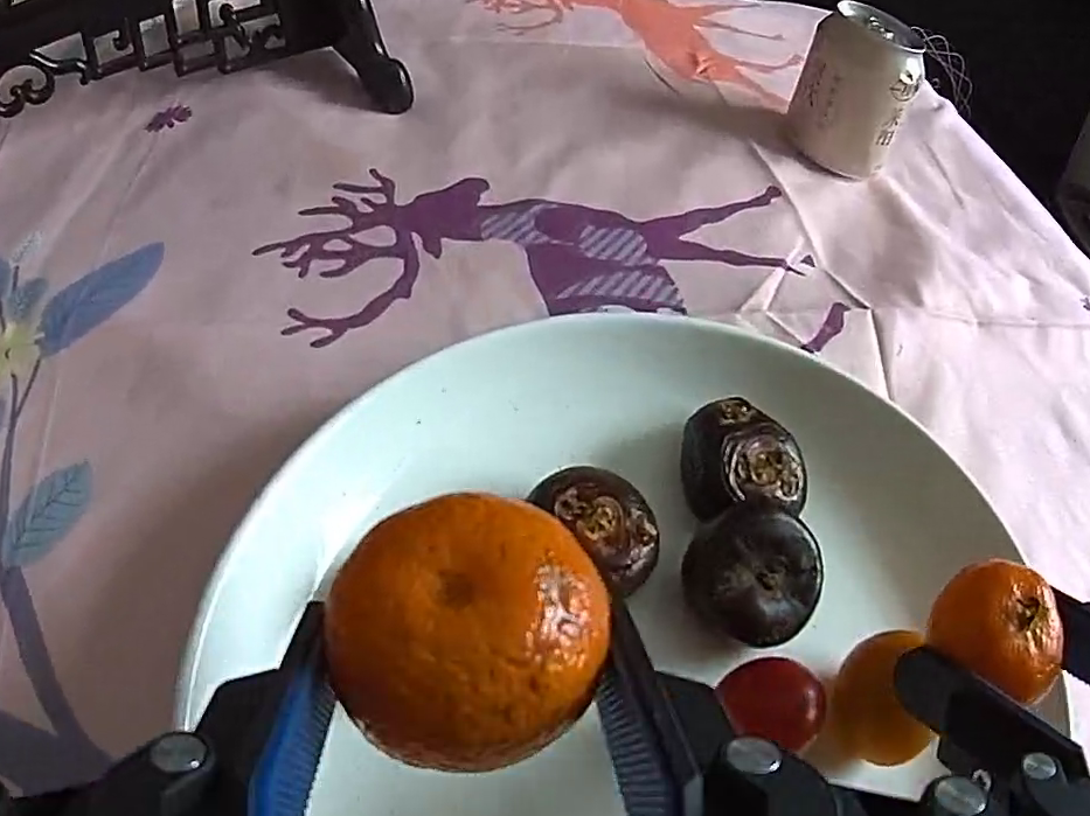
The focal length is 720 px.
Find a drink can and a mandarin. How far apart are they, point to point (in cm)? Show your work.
Drink can: pixel (861, 76), depth ≈ 29.3 cm
Mandarin: pixel (465, 613), depth ≈ 9.7 cm
Difference across the image ≈ 29.1 cm
Depth difference = 29.3 - 9.7 = 19.6 cm
Distance = √(difference across the image² + depth difference²) = √(29.1² + 19.6²) = 35.1 cm
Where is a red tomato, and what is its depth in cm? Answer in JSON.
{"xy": [770, 697], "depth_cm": 16.0}
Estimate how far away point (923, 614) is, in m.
0.193
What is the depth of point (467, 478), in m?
0.209
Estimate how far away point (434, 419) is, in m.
0.206
